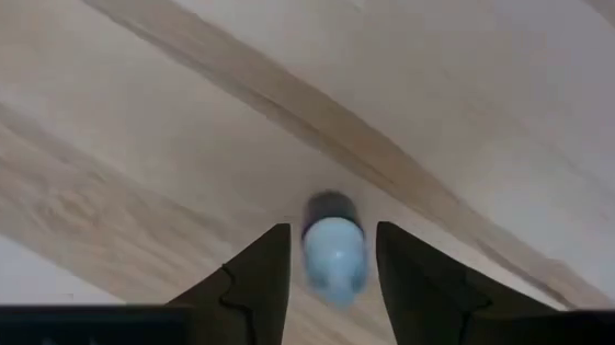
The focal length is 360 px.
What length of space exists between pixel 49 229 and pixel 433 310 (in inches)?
5.29

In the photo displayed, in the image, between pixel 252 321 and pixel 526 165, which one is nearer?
pixel 252 321

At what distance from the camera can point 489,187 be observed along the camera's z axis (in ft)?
0.407

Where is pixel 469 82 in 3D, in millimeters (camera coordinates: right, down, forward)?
(53, -29, 116)

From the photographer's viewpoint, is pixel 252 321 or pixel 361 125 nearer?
pixel 252 321

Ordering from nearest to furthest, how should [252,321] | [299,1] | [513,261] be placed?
[252,321], [299,1], [513,261]

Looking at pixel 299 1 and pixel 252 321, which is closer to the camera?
pixel 252 321

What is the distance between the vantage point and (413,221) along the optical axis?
0.415ft

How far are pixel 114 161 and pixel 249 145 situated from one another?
48mm

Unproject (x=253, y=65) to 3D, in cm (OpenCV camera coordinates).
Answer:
(-1.7, -3.4, 11.4)

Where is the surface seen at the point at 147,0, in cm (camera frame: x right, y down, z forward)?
(-5.0, -5.4, 11.0)

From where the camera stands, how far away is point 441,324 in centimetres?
6.6

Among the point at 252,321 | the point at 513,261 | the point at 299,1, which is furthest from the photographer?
the point at 513,261

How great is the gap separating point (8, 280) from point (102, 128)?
2.94 inches

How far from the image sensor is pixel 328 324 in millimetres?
137

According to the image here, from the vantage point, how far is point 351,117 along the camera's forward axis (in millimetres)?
118

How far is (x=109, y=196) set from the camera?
12.5 cm

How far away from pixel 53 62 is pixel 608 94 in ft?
0.601

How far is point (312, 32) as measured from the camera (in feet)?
0.367

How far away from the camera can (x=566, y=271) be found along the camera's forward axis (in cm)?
13.1

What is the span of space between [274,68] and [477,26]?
0.065 metres

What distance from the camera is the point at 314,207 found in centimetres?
12.5
